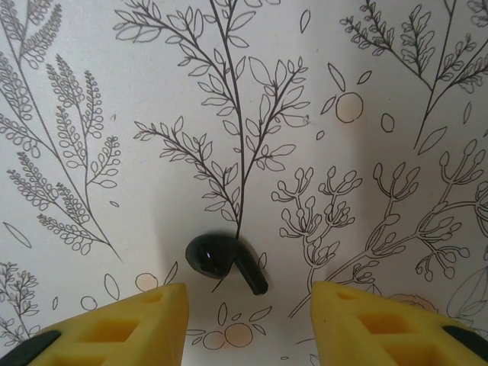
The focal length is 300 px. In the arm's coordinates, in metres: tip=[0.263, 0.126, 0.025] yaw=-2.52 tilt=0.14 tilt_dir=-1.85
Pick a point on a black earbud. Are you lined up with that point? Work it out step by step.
Black earbud: pixel (212, 253)
Spot straight below the gripper: (245, 274)
Offset right in the image: about -0.011 m
Offset up in the image: about 0.012 m
Image right, in the arm's axes = (cos(yaw), sin(yaw)) = (cos(-2.52), sin(-2.52)) = (-0.813, -0.582)
Image up, in the arm's axes = (-sin(yaw), cos(yaw)) = (0.582, -0.813)
Move = offset right * image right + offset up * image up = -0.011 * (-0.813, -0.582) + 0.012 * (0.582, -0.813) = (0.016, -0.003) m
Goal = tip + move = (0.263, 0.126) + (0.016, -0.003) = (0.279, 0.123) m
Length of the move = sqrt(0.016^2 + (-0.003)^2) = 0.016 m
Lined up (within 0.02 m)? 0.016 < 0.02, so yes
